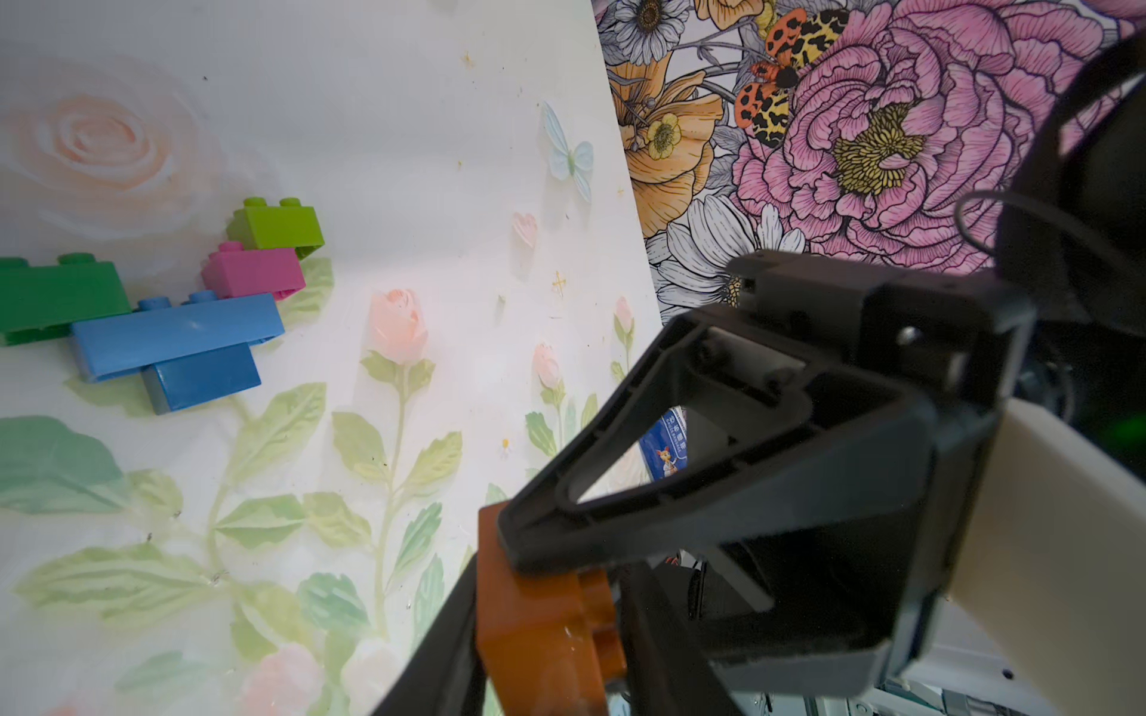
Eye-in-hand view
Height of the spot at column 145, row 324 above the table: 3 centimeters
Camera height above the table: 25 centimeters
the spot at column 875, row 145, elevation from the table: 30 centimeters
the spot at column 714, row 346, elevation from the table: 22 centimeters
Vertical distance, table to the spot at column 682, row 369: 21 centimeters
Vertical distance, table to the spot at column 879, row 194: 29 centimeters
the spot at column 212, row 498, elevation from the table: 0 centimeters
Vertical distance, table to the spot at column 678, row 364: 21 centimeters
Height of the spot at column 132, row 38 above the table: 0 centimeters
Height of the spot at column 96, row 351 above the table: 3 centimeters
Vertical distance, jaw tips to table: 19 centimeters
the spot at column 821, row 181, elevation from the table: 24 centimeters
